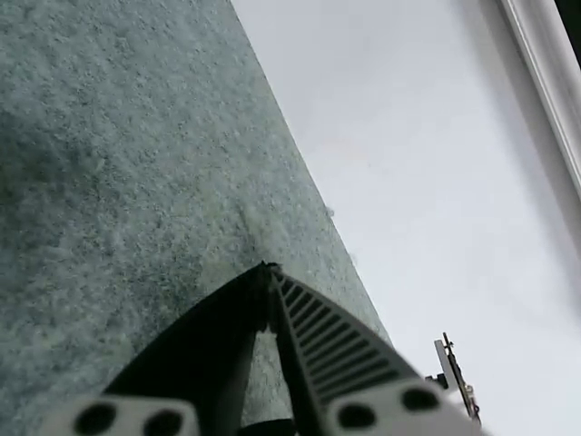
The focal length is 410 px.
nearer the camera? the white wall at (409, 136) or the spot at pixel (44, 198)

the spot at pixel (44, 198)

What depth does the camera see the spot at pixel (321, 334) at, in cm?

around 10.0 cm

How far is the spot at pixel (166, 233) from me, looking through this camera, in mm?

around 241 mm

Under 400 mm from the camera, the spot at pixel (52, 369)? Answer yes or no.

yes

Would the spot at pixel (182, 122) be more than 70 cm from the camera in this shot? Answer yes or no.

no

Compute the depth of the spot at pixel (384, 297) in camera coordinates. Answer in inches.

around 19.3 in

